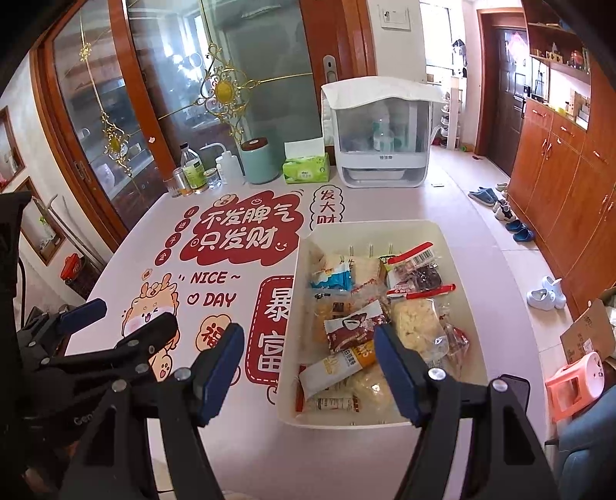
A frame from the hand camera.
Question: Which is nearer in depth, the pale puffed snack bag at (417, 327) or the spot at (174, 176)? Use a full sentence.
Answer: Of the pale puffed snack bag at (417, 327) and the spot at (174, 176), the camera is closer to the pale puffed snack bag at (417, 327).

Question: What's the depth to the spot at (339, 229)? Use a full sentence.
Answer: From the viewpoint of this photo, the spot at (339, 229) is 15.8 inches away.

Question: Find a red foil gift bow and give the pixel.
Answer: No red foil gift bow in view, so I can't say.

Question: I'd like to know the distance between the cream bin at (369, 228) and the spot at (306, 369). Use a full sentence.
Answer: The distance of the cream bin at (369, 228) from the spot at (306, 369) is about 9.8 inches.

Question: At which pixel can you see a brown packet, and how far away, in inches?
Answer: (354, 325), 11.4 inches

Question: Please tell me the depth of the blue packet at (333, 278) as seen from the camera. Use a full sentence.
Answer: The distance between the lens and the blue packet at (333, 278) is 15.0 inches.

